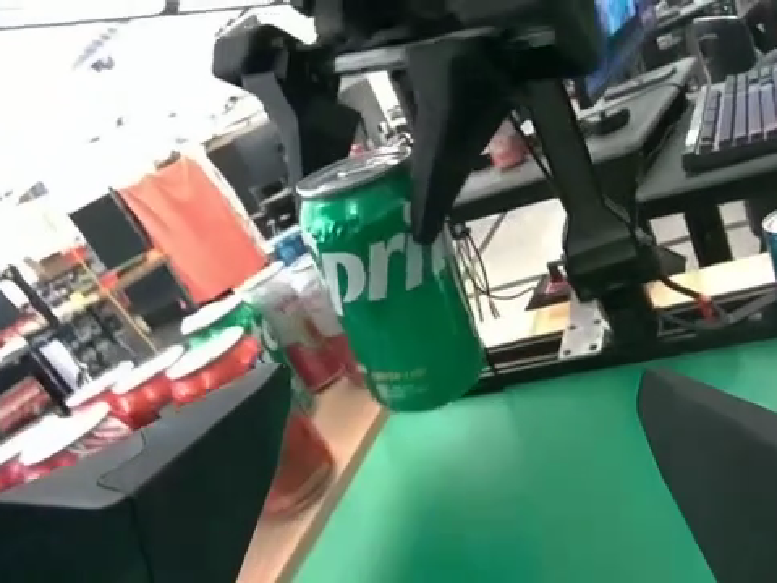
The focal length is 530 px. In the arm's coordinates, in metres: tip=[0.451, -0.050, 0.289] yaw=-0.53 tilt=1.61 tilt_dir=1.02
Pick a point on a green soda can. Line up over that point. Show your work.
Green soda can: at (387, 284)
Where the gripper would land: below the image
Gap right in the image ≈ -0.028 m
Gap up in the image ≈ 0.126 m
Image right, in the arm's axes = (cos(yaw), sin(yaw)) = (cos(-0.53), sin(-0.53)) = (0.863, -0.506)
Image up, in the arm's axes = (-sin(yaw), cos(yaw)) = (0.506, 0.863)
Move = gap right · image right + gap up · image up = -0.028 · (0.863, -0.506) + 0.126 · (0.506, 0.863) = (0.040, 0.123) m
Goal = tip + move = (0.451, -0.050) + (0.040, 0.123) = (0.491, 0.073) m
Length of the move = √(0.040² + 0.123²) = 0.129 m
Lined up before the move (within 0.02 m)? 0.129 ≥ 0.02, so no
